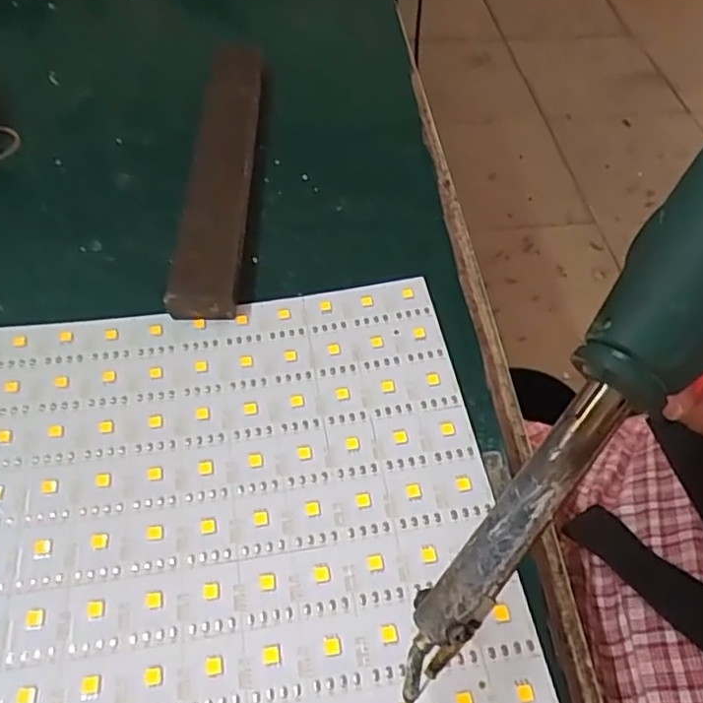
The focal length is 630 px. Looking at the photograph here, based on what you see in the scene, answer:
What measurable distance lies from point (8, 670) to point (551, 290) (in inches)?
51.81

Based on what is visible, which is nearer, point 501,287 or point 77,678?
point 77,678

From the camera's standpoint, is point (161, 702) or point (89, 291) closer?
point (161, 702)

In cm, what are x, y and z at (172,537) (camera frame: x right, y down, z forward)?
(-6.5, 6.7, 23.0)

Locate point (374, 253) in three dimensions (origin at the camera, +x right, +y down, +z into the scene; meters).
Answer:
(0.012, -0.049, 0.316)

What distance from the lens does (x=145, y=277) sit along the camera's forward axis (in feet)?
1.01

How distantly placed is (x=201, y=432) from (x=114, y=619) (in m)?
0.07

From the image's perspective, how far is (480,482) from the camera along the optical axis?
242mm

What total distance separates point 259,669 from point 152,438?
97 mm

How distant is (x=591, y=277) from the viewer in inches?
55.55

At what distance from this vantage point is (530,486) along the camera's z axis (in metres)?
0.17

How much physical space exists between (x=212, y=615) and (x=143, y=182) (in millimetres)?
233

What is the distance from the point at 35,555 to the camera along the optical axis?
0.22 metres

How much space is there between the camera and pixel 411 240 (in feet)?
1.05

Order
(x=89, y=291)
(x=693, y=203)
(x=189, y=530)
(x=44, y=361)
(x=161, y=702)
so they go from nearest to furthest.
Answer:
(x=693, y=203), (x=161, y=702), (x=189, y=530), (x=44, y=361), (x=89, y=291)

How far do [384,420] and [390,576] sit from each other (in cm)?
6.2

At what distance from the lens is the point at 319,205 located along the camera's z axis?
334mm

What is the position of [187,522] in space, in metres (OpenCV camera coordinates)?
(-0.061, 0.063, 0.234)

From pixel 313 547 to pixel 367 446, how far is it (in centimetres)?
4.5

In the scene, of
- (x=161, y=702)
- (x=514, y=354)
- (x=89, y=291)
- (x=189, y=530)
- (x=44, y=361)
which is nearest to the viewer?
(x=161, y=702)

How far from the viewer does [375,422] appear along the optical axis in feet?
0.85

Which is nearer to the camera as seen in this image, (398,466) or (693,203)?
(693,203)

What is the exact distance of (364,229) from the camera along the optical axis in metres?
0.33
